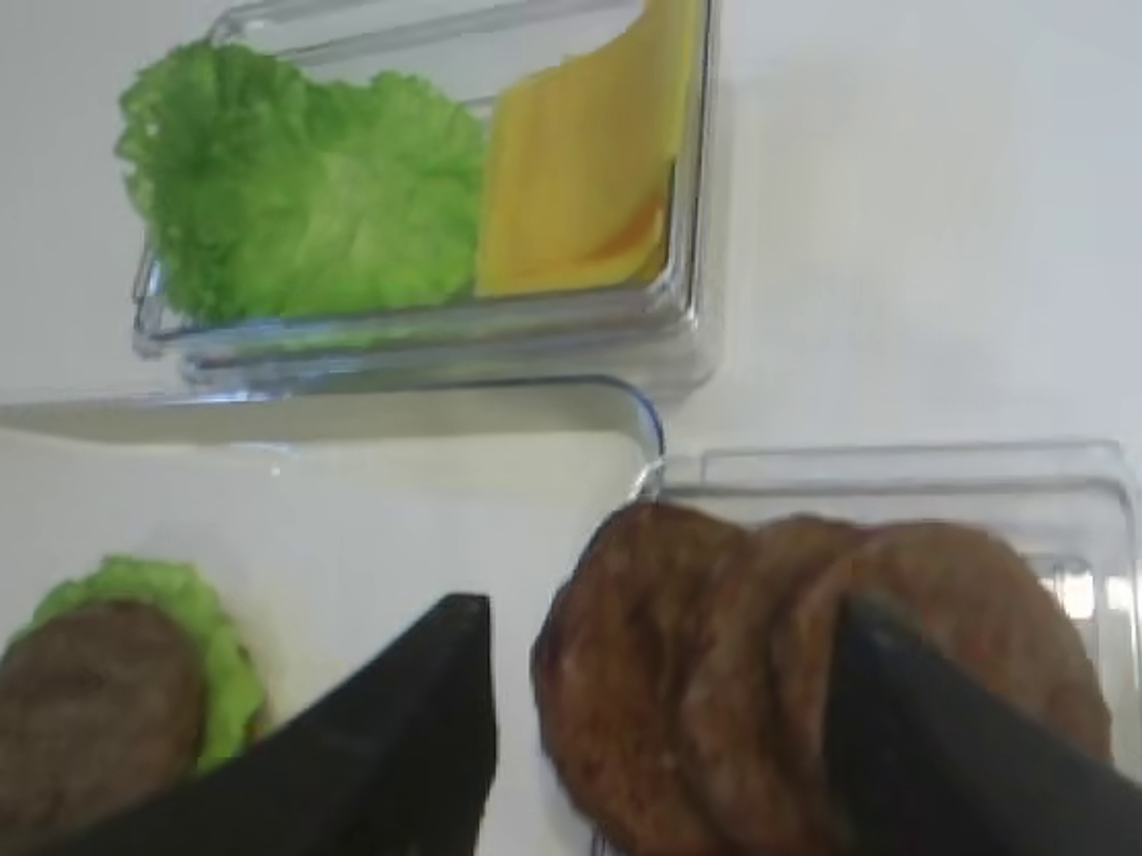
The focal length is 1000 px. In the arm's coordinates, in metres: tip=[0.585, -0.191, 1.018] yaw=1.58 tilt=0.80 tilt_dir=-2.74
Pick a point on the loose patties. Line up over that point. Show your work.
Loose patties: pixel (805, 680)
Spot straight below the gripper: (900, 758)
Gap right in the image ≈ -0.014 m
Gap up in the image ≈ 0.015 m
Image right, in the arm's axes = (cos(yaw), sin(yaw)) = (cos(1.58), sin(1.58)) = (-0.009, 1.000)
Image up, in the arm's axes = (-sin(yaw), cos(yaw)) = (-1.000, -0.009)
Move = gap right × image right + gap up × image up = -0.014 × (-0.009, 1.000) + 0.015 × (-1.000, -0.009) = (-0.015, -0.014) m
New position = tip + move = (0.585, -0.191) + (-0.015, -0.014) = (0.570, -0.205) m
Length of the move = √((-0.015)² + (-0.014)²) = 0.021 m
Already lined up (within 0.02 m)? 0.021 ≥ 0.02, so no
